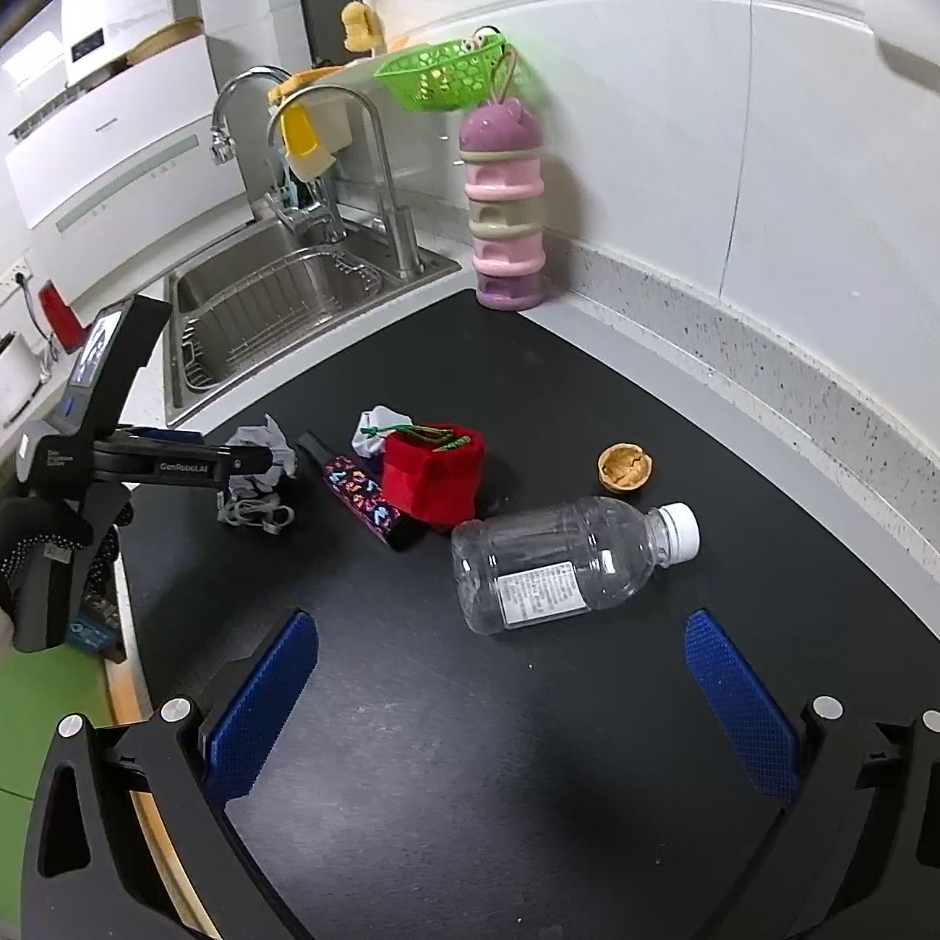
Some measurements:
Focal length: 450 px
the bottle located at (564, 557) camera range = 20.9 cm
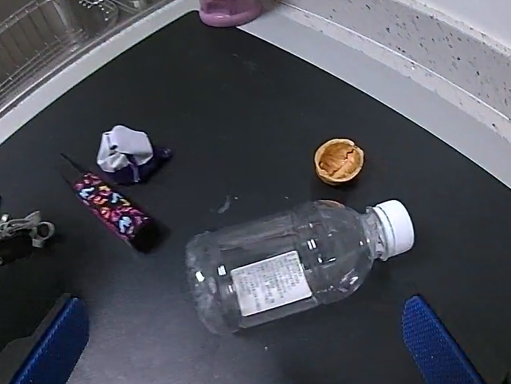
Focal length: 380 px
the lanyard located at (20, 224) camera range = 28.2 cm
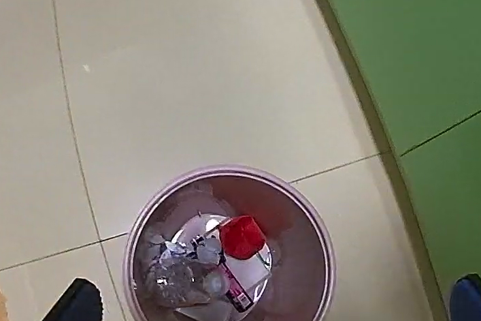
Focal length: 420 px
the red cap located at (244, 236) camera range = 56.3 cm
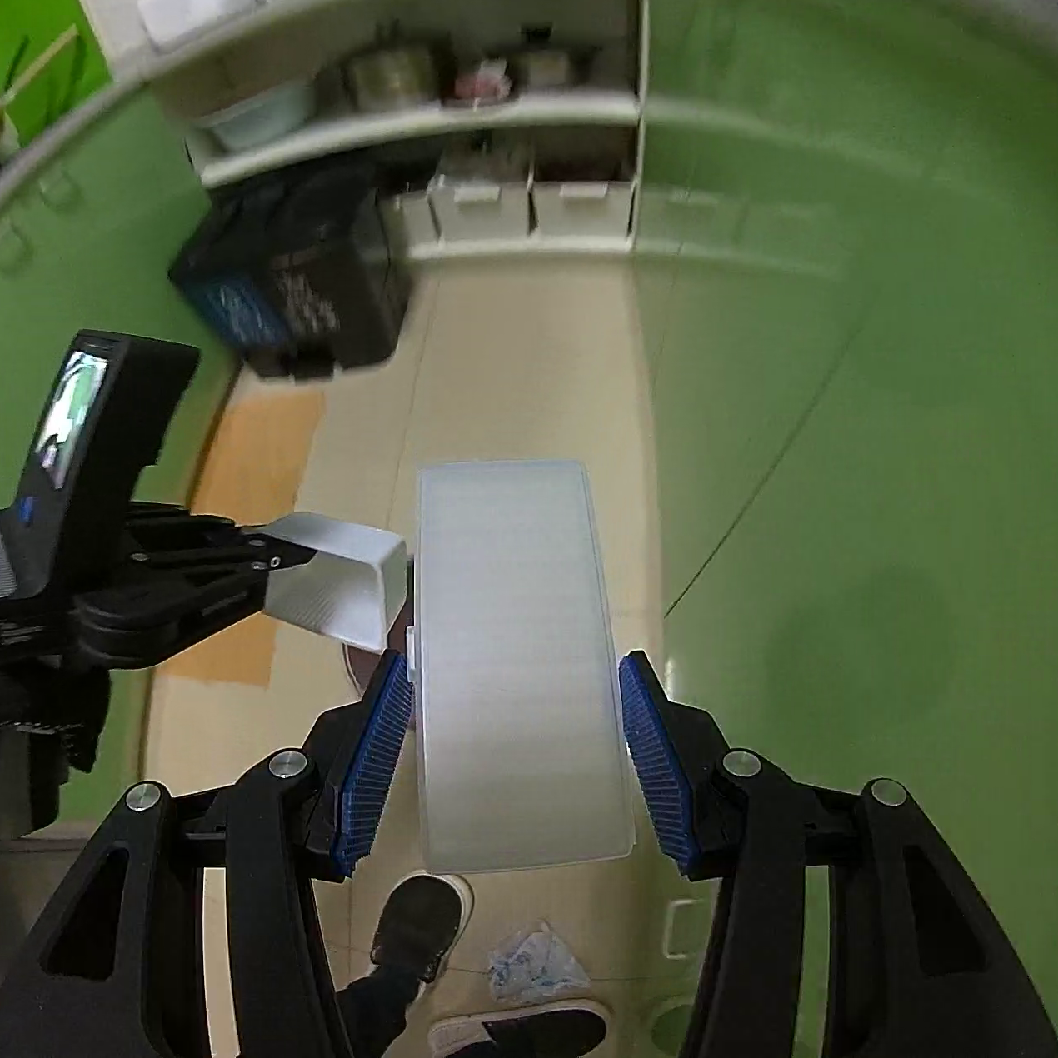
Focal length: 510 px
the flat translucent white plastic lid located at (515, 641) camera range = 11.9 cm
